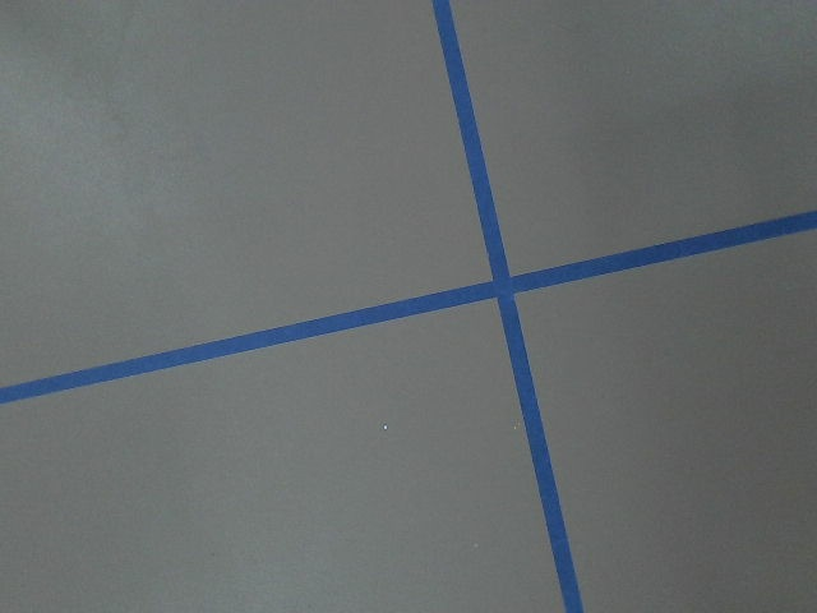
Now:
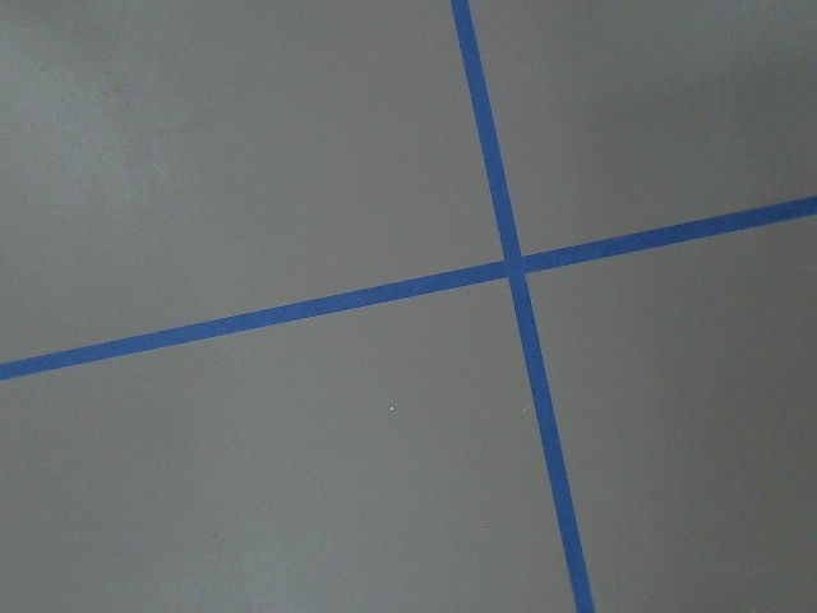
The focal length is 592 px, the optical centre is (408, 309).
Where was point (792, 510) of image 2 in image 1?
[777, 522]
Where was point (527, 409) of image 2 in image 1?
[518, 425]
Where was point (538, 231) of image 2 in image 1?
[525, 252]
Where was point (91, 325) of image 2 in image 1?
[90, 347]
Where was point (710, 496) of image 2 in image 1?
[697, 509]
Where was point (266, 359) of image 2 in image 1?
[262, 379]
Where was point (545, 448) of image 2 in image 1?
[536, 464]
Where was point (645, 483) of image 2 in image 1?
[634, 497]
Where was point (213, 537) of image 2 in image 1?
[212, 555]
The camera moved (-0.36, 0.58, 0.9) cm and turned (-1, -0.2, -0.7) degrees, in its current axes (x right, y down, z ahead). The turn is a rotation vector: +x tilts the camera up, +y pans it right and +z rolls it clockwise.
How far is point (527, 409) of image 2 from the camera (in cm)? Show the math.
Same point in image 1: (518, 425)
Lens distortion: small
Without the rotation = (518, 425) rotated by (1, 0.2, 0.7) degrees = (518, 416)
Shift in x = 518 − 527 = -9 px, too small to triangulate
Depth by eye ≈ 34.5 cm
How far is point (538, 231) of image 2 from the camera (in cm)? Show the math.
Same point in image 1: (525, 252)
Lens distortion: small
Without the rotation = (525, 252) rotated by (1, 0.2, 0.7) degrees = (528, 243)
Shift in y = 243 − 231 = 12 px
Pixels from centre = 243 − 309 = -66 px
Depth = (focal length × move down − pixels from centre × move ahead) / shift = (592 × 0.58 − (-66) × 0.9) / 12 = (343.36 − (-59.4)) / 12 = 402.76 / 12 = 33.6 cm
